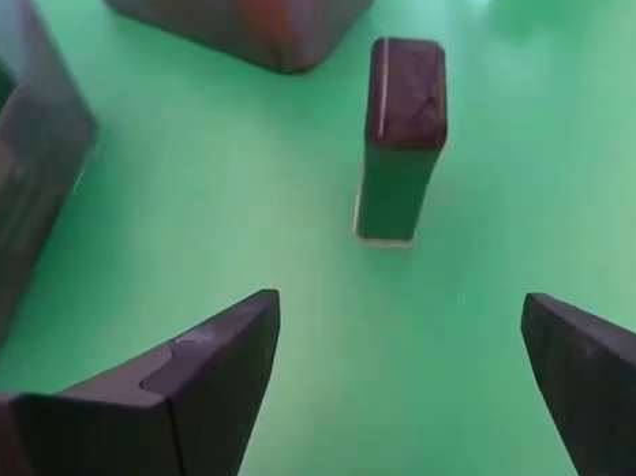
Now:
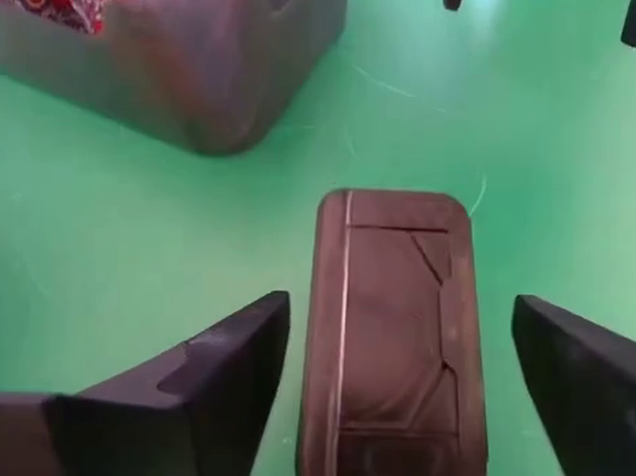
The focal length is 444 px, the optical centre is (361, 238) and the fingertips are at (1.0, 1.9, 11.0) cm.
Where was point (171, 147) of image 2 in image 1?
[257, 69]
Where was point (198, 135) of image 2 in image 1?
[279, 54]
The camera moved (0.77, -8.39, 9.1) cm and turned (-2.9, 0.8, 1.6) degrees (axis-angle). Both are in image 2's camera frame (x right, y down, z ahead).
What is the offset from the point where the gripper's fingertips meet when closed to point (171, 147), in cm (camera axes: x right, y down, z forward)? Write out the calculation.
Same point in image 1: (257, 69)
Lens distortion: small
Corrected for the turn = (257, 69) rotated by (2.9, -0.8, -1.6) degrees = (243, 45)
Disparity in y = 45 - 147 = -102 px
Pixels from centre = 45 - 238 = -193 px
Depth = (focal length × move down - pixels from centre × move ahead) / disparity = (444 × (-8.39) - (-193) × 9.1) / (-102) = (-3725.16 - (-1756.3)) / (-102) = -1968.86 / (-102) = 19.3 cm
Right of the camera = (x - centre x) × depth / focal length = (171 - 361) × 19.3 / 444 = -8.3 cm
Down from the camera = (y - centre y) × depth / focal length = (147 - 238) × 19.3 / 444 = -4.0 cm
Offset = (right, down, depth) - fingertips = (-8.3, -4.0, 19.3) - (1.0, 1.9, 11.0) = (-9.3, -5.9, 8.3) cm
Between the fingers? no
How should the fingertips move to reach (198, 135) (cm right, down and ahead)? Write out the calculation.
Same point in image 1: (279, 54)
Lens distortion: small
Corrected for the turn = (279, 54) rotated by (2.9, -0.8, -1.6) degrees = (265, 29)
Disparity in y = 29 - 135 = -106 px
Pixels from centre = 29 - 238 = -209 px
Depth = (focal length × move down - pixels from centre × move ahead) / disparity = (444 × (-8.39) - (-209) × 9.1) / (-106) = (-3725.16 - (-1901.9)) / (-106) = -1823.26 / (-106) = 17.2 cm
Right of the camera = (x - centre x) × depth / focal length = (198 - 361) × 17.2 / 444 = -6.3 cm
Down from the camera = (y - centre y) × depth / focal length = (135 - 238) × 17.2 / 444 = -4.0 cm
Offset = (right, down, depth) - fingertips = (-6.3, -4.0, 17.2) - (1.0, 1.9, 11.0) = (-7.3, -5.9, 6.2) cm
Between the fingers? no
